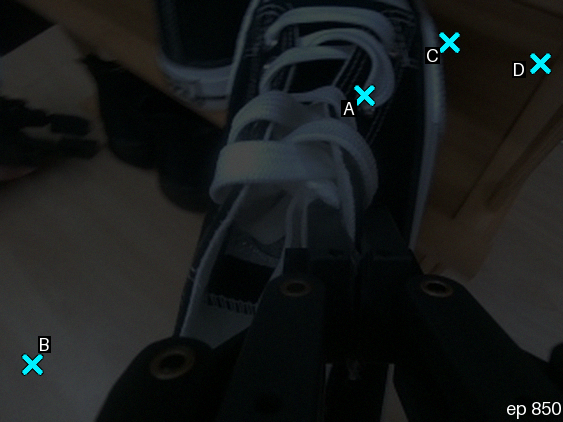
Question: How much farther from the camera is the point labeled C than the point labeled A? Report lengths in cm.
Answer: ~12.9 cm.

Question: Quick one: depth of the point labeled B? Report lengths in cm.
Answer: ~36.0 cm.

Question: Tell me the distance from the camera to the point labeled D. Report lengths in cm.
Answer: ~23.7 cm.

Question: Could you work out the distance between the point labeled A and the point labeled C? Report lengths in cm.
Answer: ~17.5 cm.

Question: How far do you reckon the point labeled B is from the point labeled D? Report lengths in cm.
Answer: ~47.5 cm.

